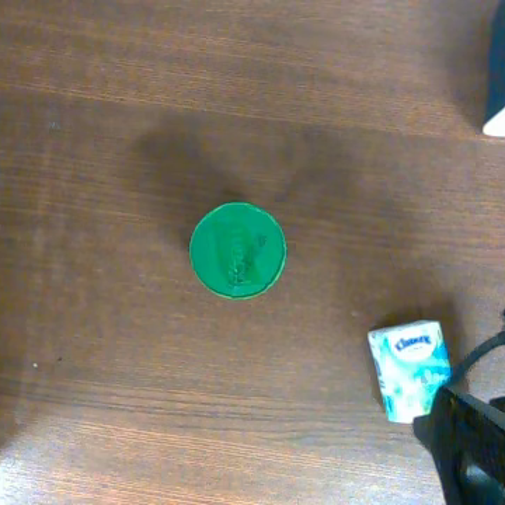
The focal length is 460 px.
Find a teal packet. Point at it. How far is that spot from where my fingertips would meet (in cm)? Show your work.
Where the fingertips would meet: pixel (203, 414), depth ≈ 9.5 cm
Teal packet: pixel (410, 355), depth ≈ 35.7 cm
Forward = object depth − fingertip depth = 35.7 − 9.5 = 26.2 cm
Right of the fingertips ≈ 16.0 cm
Down from the fingertips ≈ 4.6 cm
Straight-line distance = √(forward² + right² + down²) = √(26.2² + 16.0² + 4.6²) = 31.0 cm
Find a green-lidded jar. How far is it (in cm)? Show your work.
Location: (239, 244)
Edge pixels: (205, 285), (272, 217)
Span in the image = √((272 − 205)² + (285 − 217)²) = 95 px
Actual span ≈ 6.5 cm
Distance = focal length × actual span ÷ span in the image = 460 × 6.5 ÷ 95 = 31.5 cm
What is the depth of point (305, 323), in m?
0.390
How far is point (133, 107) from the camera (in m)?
0.400
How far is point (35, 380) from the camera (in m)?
0.397
